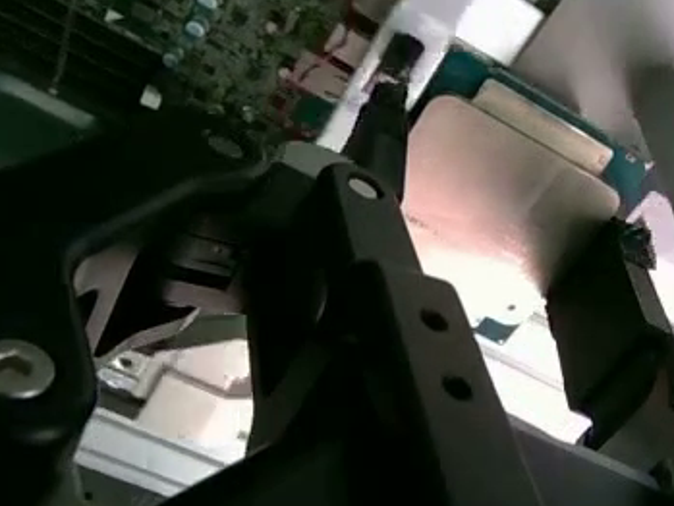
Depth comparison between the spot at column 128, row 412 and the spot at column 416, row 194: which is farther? spot at column 128, row 412
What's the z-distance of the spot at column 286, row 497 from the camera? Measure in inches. 2.7
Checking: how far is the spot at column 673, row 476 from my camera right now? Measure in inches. 3.5
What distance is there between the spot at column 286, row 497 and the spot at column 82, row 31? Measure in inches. 13.4
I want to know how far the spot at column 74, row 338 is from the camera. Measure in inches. 2.9
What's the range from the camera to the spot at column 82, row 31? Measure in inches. 14.5
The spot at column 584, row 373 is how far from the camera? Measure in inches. 5.2
